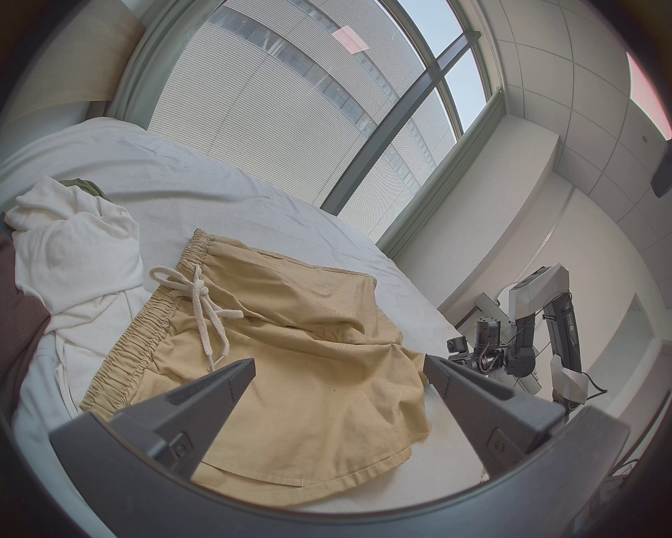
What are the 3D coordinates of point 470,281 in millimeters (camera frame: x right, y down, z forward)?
(1610, 136, 1856)

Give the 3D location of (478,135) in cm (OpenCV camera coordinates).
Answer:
(161.6, -150.9, 140.4)

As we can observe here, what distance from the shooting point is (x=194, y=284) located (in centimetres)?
15.1

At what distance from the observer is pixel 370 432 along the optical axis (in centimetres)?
18.2

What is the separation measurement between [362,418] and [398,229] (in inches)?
71.31

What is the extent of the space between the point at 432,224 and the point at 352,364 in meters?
2.093

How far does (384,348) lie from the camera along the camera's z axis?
11.65 inches

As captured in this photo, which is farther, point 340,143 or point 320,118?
point 340,143

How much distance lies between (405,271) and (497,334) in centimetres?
183.1

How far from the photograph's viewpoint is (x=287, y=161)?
1107 millimetres

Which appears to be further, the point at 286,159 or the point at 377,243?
the point at 377,243

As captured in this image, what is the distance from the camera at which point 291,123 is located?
94.1 cm

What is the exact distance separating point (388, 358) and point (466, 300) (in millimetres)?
2511

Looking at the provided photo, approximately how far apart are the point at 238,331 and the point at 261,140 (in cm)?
119.6

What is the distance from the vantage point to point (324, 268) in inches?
18.00

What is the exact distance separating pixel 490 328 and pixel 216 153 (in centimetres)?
140.1

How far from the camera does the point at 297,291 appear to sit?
0.238 m

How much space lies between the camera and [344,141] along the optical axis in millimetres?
1191

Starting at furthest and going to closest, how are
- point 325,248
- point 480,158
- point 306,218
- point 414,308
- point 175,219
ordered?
point 480,158, point 306,218, point 414,308, point 325,248, point 175,219

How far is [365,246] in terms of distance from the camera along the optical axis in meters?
1.127

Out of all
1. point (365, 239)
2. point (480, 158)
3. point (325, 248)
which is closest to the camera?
point (325, 248)

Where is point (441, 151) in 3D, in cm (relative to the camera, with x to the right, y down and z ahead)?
(112.7, -125.6, 154.1)
